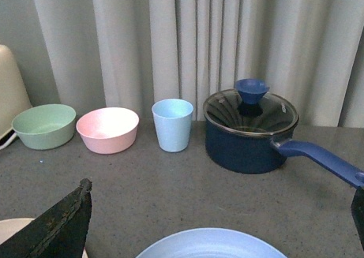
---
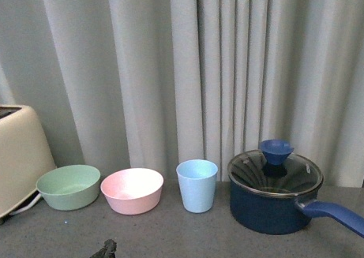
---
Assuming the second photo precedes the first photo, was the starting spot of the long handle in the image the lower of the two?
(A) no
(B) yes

(B) yes

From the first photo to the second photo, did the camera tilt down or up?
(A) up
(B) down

(A) up

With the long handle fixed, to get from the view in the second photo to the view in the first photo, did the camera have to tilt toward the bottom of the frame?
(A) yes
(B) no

(A) yes

